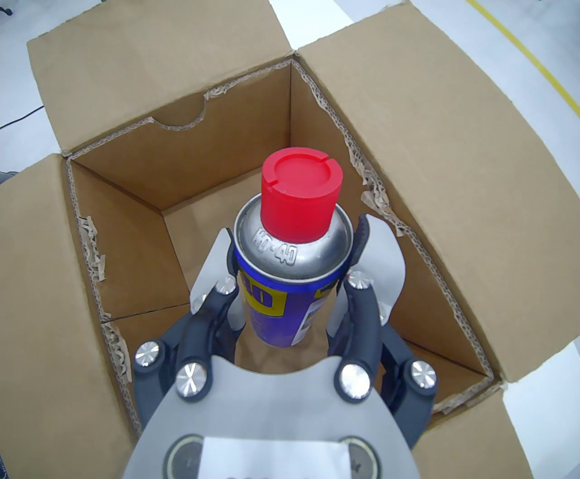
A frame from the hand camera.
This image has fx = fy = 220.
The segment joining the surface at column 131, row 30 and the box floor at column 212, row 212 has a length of two hundred thirteen millimetres.
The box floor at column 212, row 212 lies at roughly three hundred twenty millimetres from the camera.
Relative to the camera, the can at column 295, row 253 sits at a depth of ninety-two millimetres.
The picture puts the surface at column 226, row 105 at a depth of two hundred eight millimetres.
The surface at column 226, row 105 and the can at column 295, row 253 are one hundred eighty-six millimetres apart.
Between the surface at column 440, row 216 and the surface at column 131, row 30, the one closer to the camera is the surface at column 440, row 216.
